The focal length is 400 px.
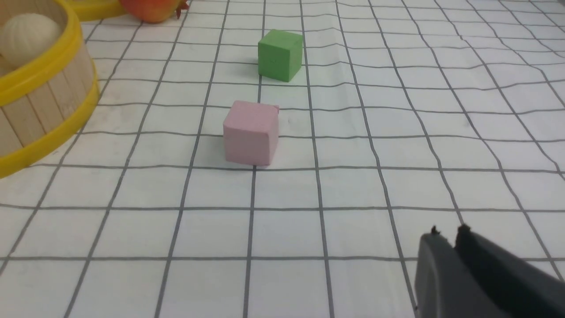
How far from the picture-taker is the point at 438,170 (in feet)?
1.021

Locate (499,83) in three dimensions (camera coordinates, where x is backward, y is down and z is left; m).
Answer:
(-0.406, -0.083, -0.211)

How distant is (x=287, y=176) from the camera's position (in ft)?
0.993

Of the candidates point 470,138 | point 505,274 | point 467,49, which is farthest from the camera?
point 467,49

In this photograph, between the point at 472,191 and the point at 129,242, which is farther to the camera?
the point at 472,191

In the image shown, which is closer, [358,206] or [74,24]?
[358,206]

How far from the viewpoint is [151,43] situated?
0.444 metres

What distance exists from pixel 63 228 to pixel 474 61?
16.46 inches

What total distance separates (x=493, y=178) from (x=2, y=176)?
365 millimetres

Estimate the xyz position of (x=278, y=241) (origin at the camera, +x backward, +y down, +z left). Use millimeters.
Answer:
(-261, 49, 8)

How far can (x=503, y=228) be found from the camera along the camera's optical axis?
272 millimetres

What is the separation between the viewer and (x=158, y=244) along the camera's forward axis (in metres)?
0.256

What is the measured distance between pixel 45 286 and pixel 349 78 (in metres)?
0.309

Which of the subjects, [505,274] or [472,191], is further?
[472,191]

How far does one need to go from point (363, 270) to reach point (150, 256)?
13.2 cm

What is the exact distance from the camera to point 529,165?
12.53 inches

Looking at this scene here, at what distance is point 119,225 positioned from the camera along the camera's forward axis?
10.49 inches

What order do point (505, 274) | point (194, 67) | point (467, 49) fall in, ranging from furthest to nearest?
point (467, 49)
point (194, 67)
point (505, 274)

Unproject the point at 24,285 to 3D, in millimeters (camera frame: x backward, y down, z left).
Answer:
(-233, 70, 155)

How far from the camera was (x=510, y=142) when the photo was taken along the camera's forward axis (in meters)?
0.339

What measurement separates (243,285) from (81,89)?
22.1 centimetres

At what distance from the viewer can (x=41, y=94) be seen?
11.50 inches

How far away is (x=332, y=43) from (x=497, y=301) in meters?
0.409
